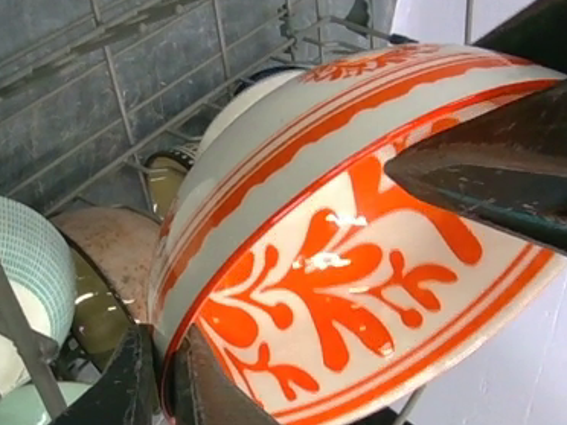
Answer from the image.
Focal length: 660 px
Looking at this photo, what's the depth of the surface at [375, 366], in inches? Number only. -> 7.8
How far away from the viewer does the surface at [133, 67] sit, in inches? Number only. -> 18.5
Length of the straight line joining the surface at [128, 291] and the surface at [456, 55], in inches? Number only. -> 8.8
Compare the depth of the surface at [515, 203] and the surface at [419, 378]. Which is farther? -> surface at [419, 378]
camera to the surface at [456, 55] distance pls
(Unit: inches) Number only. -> 5.3
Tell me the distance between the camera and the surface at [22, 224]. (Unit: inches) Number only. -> 11.6
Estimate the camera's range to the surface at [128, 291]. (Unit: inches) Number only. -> 12.5
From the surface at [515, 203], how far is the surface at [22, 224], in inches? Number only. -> 8.9
